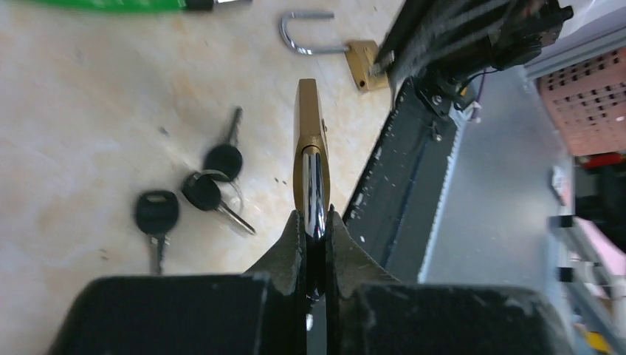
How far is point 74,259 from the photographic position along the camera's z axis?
0.578 ft

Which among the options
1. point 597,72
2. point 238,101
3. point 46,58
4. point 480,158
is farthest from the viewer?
point 597,72

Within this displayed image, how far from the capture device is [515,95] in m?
0.657

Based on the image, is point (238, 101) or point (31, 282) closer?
point (31, 282)

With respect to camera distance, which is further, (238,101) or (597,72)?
(597,72)

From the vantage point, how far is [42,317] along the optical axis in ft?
0.539

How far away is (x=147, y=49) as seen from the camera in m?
0.221

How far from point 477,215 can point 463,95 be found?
18.7 cm

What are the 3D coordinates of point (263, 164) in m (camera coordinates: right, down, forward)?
(-0.045, -0.011, 0.262)

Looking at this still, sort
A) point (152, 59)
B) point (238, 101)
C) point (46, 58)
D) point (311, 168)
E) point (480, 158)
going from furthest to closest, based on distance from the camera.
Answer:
1. point (480, 158)
2. point (238, 101)
3. point (152, 59)
4. point (46, 58)
5. point (311, 168)

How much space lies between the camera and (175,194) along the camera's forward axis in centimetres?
21.5

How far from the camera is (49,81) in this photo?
0.184 metres

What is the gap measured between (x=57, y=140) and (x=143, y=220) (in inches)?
2.56

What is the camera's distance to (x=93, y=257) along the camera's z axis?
7.14 inches

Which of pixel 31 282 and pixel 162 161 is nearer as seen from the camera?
pixel 31 282

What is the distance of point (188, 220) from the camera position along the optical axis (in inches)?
8.57

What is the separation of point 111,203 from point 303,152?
136 millimetres

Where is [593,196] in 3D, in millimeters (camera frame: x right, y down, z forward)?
(2720, 186, 3118)

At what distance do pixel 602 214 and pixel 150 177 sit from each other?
12.427 ft

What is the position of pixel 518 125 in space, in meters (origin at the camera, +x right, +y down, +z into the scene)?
(0.403, -0.105, 0.636)

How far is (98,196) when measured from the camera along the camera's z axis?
0.618 feet

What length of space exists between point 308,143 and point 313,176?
18 mm

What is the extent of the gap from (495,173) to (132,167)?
524 mm
